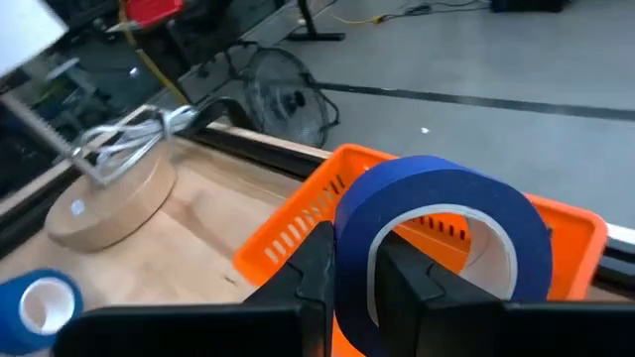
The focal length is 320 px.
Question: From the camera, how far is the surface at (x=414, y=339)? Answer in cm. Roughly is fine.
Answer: 6

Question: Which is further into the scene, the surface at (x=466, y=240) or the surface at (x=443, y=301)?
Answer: surface at (x=466, y=240)

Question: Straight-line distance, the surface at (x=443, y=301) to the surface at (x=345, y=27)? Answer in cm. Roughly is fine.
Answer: 337

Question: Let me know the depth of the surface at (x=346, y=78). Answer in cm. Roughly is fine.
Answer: 230

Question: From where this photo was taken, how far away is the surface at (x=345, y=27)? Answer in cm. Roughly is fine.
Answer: 308

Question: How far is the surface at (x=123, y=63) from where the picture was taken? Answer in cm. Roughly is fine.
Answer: 323

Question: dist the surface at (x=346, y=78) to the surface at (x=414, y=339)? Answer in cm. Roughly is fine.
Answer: 236

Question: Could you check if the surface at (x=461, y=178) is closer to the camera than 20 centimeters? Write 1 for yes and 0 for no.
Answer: 1

